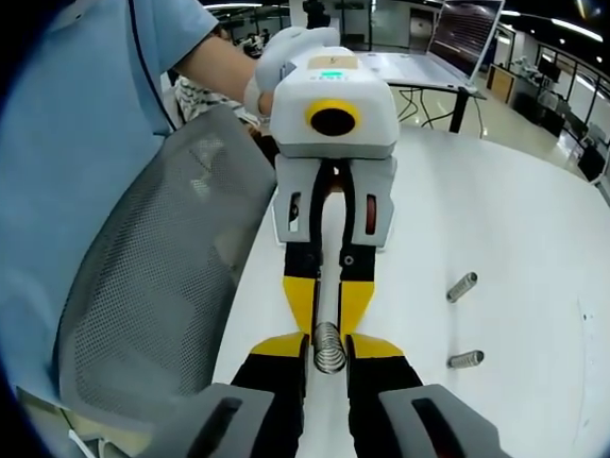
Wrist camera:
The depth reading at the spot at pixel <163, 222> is 23.4 centimeters.
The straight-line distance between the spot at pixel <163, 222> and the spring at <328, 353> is 23.5 centimeters.
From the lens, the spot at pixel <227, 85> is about 21.0 centimeters away.
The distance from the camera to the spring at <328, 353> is 11.0 centimeters.
